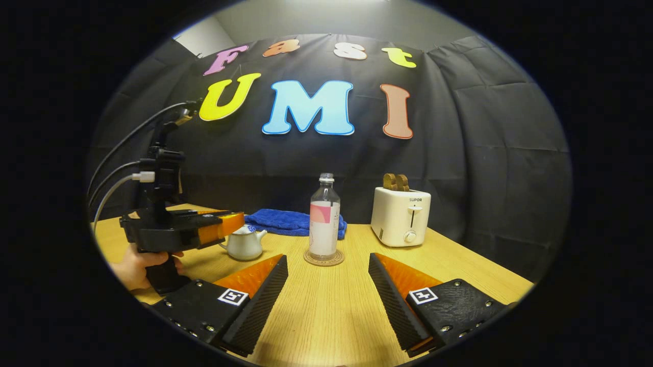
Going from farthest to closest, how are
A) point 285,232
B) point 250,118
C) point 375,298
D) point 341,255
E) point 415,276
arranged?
point 250,118 > point 285,232 > point 341,255 > point 375,298 > point 415,276

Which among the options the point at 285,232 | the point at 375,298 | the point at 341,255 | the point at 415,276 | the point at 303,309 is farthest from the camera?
the point at 285,232

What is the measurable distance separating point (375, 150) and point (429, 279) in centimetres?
50.6

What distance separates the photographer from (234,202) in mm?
532

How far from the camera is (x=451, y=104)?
52.1 cm

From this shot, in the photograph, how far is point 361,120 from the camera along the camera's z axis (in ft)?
1.689

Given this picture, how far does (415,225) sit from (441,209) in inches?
14.39

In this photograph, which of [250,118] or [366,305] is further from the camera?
[250,118]

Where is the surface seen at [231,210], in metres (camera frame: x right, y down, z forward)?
(-0.373, 0.099, 0.540)

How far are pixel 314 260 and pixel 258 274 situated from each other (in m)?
0.200

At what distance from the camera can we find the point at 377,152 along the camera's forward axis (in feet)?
1.733

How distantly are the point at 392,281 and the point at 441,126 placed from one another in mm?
725

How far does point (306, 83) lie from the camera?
1.644 ft

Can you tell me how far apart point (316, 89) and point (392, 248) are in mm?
633

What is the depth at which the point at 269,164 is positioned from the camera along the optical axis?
0.510m

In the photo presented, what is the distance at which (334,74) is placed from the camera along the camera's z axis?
505mm

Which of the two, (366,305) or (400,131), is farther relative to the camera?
(400,131)

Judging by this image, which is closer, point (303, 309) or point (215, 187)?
point (303, 309)

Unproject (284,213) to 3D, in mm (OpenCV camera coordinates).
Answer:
(-135, 92, 485)

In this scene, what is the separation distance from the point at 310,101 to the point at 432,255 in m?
0.640

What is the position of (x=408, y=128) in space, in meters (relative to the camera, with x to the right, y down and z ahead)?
(0.308, -0.256, 0.528)

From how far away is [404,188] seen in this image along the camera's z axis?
37.0cm

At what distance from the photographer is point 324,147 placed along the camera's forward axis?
513mm
